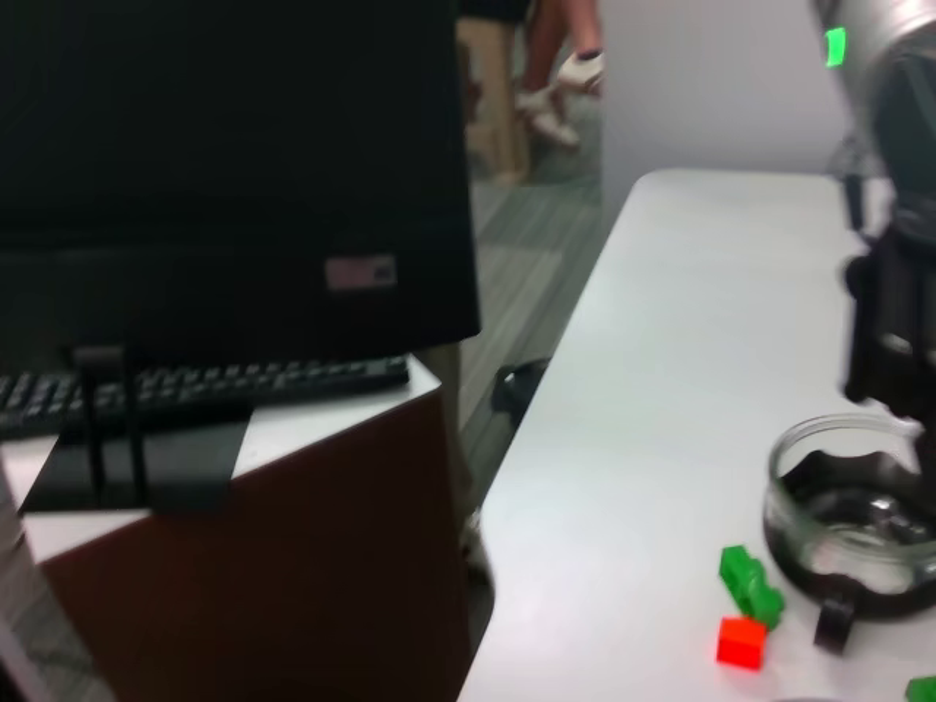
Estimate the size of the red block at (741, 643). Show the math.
Actual span ≈ 1.8 cm
Opposite edges: (737, 667), (746, 618)
Span in the image = √((746 - 737)² + (667 - 618)²) = 50 px
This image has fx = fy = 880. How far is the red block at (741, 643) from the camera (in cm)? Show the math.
Distance = focal length × actual span / span in the image = 880 × 1.8 / 50 = 31.7 cm
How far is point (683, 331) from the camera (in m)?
0.505
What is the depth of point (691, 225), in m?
0.609
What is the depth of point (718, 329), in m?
0.503
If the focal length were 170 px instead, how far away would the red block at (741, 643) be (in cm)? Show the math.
Distance = focal length × actual span / span in the image = 170 × 1.8 / 50 = 6.1 cm
